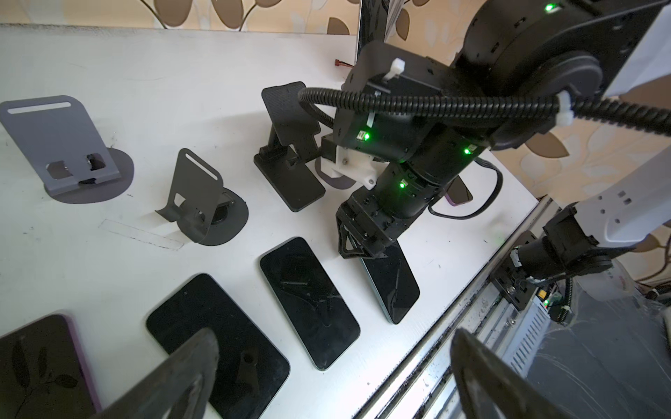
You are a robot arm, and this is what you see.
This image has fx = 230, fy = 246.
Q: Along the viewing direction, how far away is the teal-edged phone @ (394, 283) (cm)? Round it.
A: Maybe 33 cm.
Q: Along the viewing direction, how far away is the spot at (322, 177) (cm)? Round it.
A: Maybe 41 cm.
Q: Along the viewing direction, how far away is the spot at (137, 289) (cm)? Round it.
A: Maybe 25 cm.
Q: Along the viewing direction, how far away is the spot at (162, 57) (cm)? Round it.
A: Maybe 44 cm.
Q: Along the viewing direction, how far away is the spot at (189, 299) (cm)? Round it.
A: Maybe 26 cm.
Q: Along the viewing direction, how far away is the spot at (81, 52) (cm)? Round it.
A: Maybe 38 cm.
